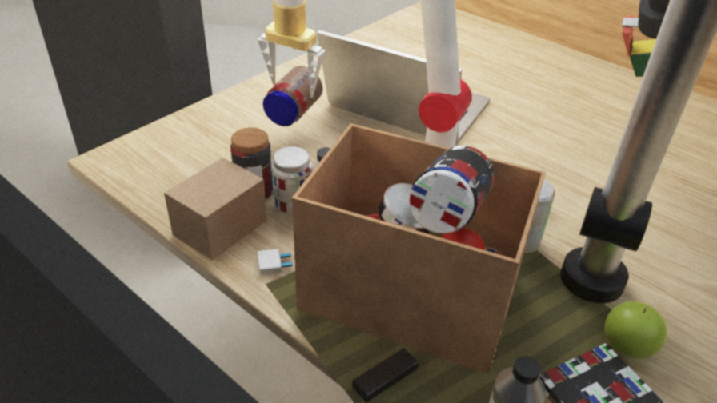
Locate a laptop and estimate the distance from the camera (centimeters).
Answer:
[382,84], 131.2 centimeters

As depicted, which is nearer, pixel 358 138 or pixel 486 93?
pixel 358 138

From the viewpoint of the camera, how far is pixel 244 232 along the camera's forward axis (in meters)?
1.095

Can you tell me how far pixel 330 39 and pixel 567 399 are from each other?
810 millimetres

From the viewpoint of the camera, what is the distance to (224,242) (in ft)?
3.483

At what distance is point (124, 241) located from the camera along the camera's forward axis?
2117 mm

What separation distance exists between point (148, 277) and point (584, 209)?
4.468ft

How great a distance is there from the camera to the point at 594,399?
85.1 centimetres

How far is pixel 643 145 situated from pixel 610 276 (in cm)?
25.1

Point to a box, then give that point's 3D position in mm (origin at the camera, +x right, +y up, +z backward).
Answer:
(216, 207), at (-225, -10, -1015)

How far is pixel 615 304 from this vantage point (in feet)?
3.317

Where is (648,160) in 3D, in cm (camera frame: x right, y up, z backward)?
(38.5, 5.5, -84.8)

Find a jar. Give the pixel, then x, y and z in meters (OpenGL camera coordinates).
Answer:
[289,175], at (-0.118, 0.044, -1.094)

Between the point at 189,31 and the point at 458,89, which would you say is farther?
the point at 189,31

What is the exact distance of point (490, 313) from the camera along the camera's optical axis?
828mm

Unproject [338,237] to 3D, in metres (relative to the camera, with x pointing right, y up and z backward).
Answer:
(-0.026, -0.047, -0.852)

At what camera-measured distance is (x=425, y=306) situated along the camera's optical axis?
2.846 feet

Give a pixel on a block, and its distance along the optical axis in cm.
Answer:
(385, 374), 87.2 cm

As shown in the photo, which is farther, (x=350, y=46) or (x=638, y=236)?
(x=350, y=46)

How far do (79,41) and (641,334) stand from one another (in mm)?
1734

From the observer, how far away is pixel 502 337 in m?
0.952
